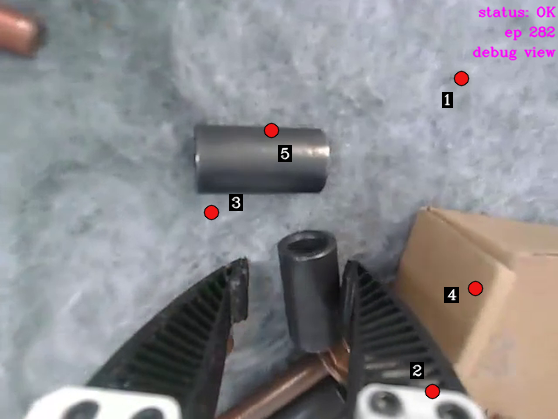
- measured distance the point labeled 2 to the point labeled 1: 11.1cm
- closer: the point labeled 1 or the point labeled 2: the point labeled 2
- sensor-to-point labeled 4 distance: 11.6cm
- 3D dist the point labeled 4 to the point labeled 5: 7.7cm
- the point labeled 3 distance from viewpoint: 13.1cm
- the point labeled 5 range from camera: 12.2cm
